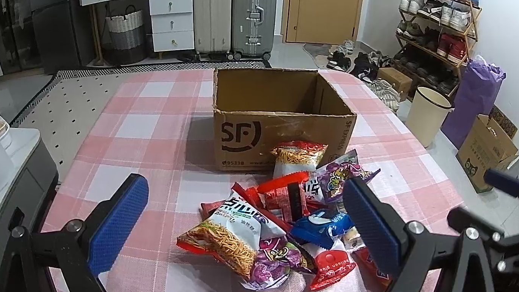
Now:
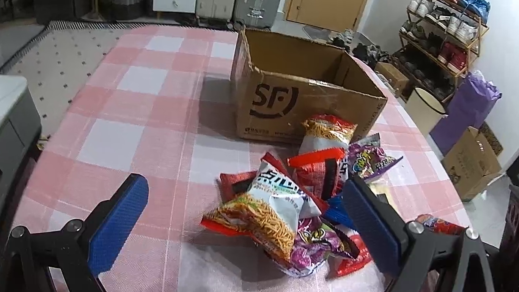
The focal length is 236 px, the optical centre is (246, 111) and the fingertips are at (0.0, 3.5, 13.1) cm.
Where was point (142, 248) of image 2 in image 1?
[135, 267]
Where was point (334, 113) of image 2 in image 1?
[301, 138]
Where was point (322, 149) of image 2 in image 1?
[287, 174]
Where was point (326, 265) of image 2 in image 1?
[300, 280]
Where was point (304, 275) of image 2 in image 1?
[266, 289]
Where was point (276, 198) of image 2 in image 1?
[232, 221]
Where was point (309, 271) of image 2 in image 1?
[268, 285]
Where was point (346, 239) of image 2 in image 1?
[308, 256]
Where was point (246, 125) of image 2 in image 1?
[222, 159]
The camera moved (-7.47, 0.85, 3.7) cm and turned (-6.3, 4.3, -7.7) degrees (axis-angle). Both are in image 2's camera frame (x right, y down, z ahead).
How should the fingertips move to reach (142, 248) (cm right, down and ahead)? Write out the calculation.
In image 1: (135, 267)
Lens distortion: too large to triangulate
Depth ≈ 20.9 cm
Right of the camera ≈ -11.4 cm
Down from the camera ≈ 15.0 cm
Offset = (right, down, depth) − fingertips = (-11.4, 15.0, 20.9) − (0.0, 3.5, 13.1) = (-11.4, 11.5, 7.8) cm
Between the fingers? no
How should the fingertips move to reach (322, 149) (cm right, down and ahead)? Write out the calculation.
In image 1: (287, 174)
Lens distortion: small
Without the rotation = (287, 174) rotated by (6.3, -4.3, 7.7) degrees = (261, 150)
Parallax in x = 261 − 322 = -61 px
Pixels from centre = 261 − 246 = 15 px
Depth = (focal length × move right − pixels from centre × move ahead) / parallax = (236 × (-7.47) − 15 × 3.7) / (-61) = (-1762.92 − 55.5) / (-61) = -1818.42 / (-61) = 29.8 cm
Right of the camera ≈ 10.1 cm
Down from the camera ≈ 5.1 cm
Offset = (right, down, depth) − fingertips = (10.1, 5.1, 29.8) − (0.0, 3.5, 13.1) = (10.1, 1.6, 16.7) cm
Between the fingers? no
